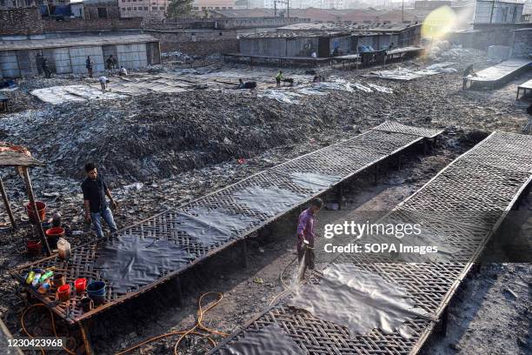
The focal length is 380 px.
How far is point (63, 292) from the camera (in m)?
5.012
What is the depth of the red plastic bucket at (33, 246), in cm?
666.8
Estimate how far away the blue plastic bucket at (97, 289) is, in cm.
510.4
